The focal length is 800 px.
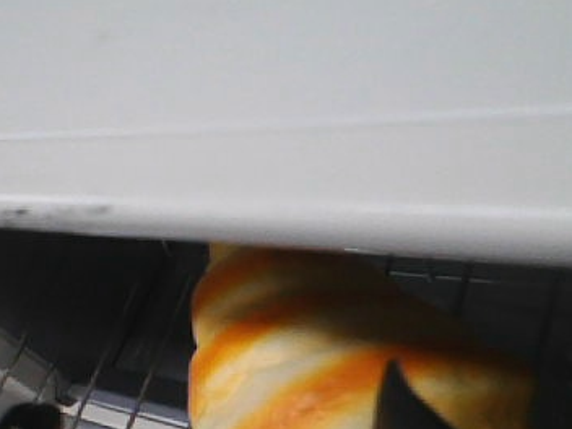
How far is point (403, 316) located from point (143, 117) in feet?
0.293

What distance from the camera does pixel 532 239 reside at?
73mm

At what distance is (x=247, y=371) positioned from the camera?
174mm

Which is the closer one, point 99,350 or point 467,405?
point 467,405

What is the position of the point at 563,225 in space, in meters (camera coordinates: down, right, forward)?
(0.001, 0.023, 0.071)

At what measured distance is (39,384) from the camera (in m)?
0.299

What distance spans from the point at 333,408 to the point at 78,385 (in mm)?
178

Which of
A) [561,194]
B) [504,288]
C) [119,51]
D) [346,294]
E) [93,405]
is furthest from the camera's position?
[93,405]

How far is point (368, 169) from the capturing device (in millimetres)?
82

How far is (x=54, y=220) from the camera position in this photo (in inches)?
4.09

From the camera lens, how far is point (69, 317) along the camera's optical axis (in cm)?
30.1

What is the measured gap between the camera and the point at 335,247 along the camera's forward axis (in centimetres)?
8.5

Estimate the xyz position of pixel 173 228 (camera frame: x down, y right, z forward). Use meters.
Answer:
(0.002, -0.013, 0.095)

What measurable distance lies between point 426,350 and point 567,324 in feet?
0.371

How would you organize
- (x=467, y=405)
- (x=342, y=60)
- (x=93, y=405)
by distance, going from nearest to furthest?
(x=342, y=60), (x=467, y=405), (x=93, y=405)

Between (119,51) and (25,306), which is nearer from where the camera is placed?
(119,51)

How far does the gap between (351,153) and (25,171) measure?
0.051m

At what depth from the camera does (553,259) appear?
0.074 metres

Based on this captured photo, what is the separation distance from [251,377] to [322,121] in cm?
9.6

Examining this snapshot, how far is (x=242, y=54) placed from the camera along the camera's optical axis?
0.339ft

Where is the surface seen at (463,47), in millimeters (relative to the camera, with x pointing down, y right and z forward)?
(-17, 18, 86)

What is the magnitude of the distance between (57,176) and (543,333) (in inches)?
7.66

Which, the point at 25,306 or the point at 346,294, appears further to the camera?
the point at 25,306
